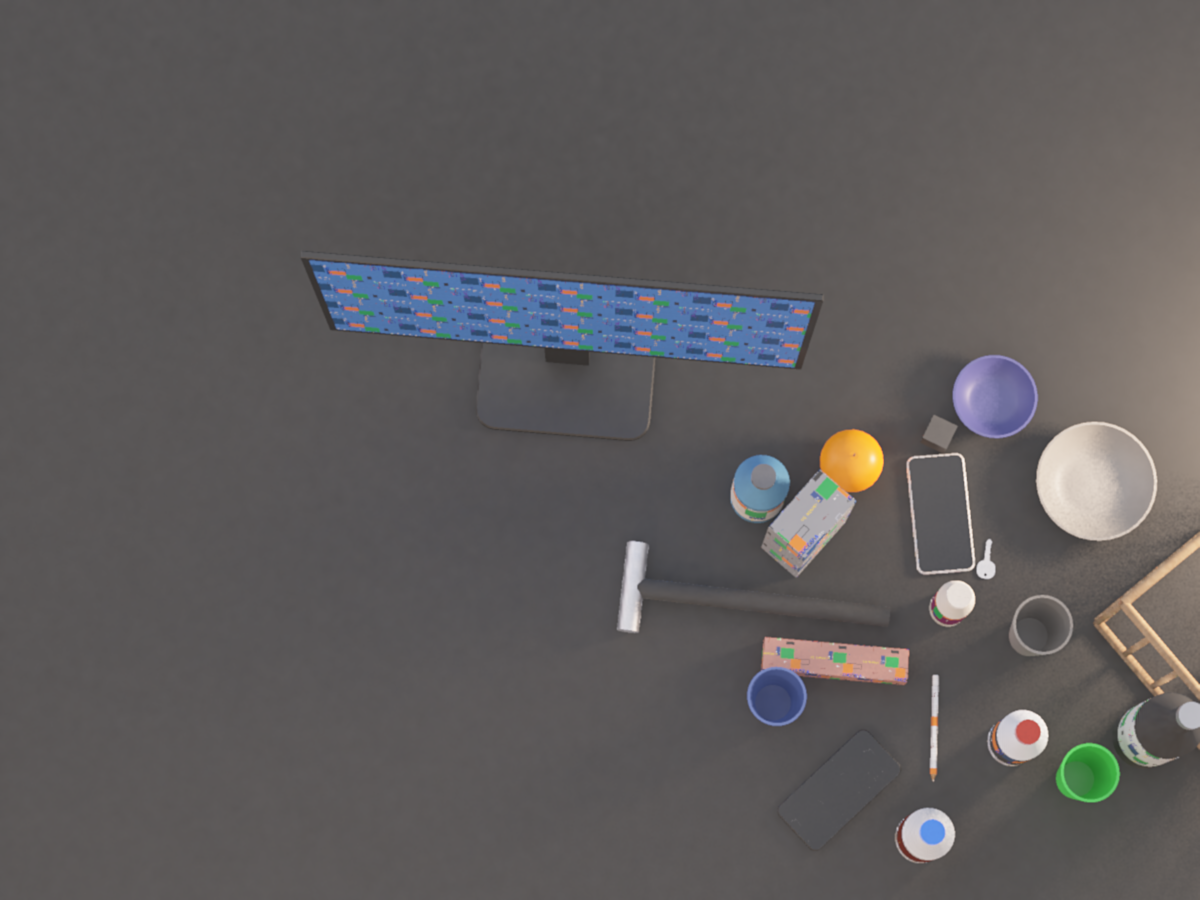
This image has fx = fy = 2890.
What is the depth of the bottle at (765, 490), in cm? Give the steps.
True size: about 6.5 cm
Opposite edges: (734, 480), (785, 497)
Size in the image = sqrt((785 - 734)^2 + (497 - 480)^2) = 54 px
Distance = focal length * true size / size in the image = 2890 * 6.5 / 54 = 347.9 cm
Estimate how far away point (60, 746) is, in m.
3.561
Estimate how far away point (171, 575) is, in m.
3.600
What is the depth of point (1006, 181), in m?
3.693
